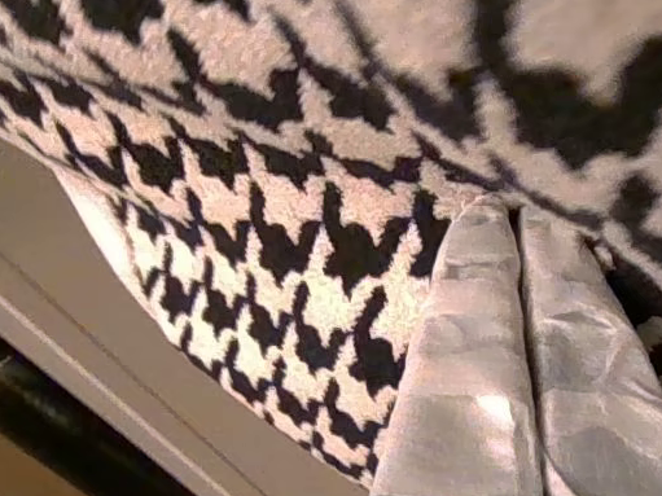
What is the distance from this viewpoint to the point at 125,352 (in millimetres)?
631

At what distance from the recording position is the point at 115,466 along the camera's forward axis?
85.9cm

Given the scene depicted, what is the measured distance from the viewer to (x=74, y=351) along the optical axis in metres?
0.614

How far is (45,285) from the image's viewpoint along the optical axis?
57.9 cm

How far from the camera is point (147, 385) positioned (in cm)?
65.3

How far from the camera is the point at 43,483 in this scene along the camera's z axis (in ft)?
2.481
